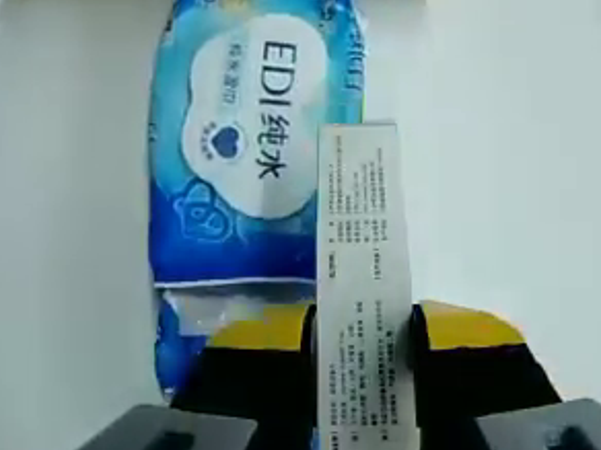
Depth-wise, of the spot at (344,239) and the spot at (36,198), the nearer is the spot at (344,239).
The camera depth at the spot at (451,151) is 25.9 cm.
The actual distance between the spot at (344,239) and the spot at (36,198) is close to 22.3 cm.
In this image, the depth of the spot at (132,124) is roughly 25.4 cm.
From the viewpoint of this photo, the spot at (9,128) is 25.1 cm away.
The distance separating the spot at (9,128) and the spot at (132,124) is roughly 10.1 cm.
The spot at (466,62) is at a depth of 26.2 cm.
